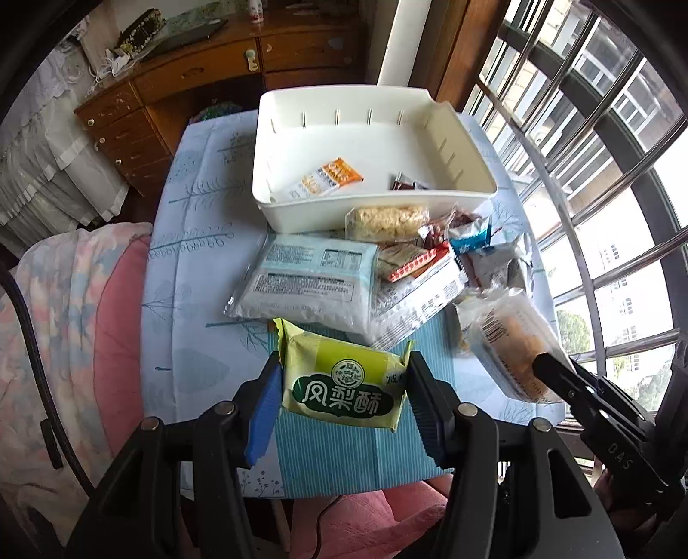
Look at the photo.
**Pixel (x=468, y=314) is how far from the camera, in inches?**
around 7.0 in

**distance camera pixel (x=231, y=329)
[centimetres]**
around 30.9 cm

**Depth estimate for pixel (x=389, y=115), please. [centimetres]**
around 40.1 cm

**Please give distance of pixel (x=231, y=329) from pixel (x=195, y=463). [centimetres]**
around 28.0 cm

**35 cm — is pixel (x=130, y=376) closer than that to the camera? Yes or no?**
no

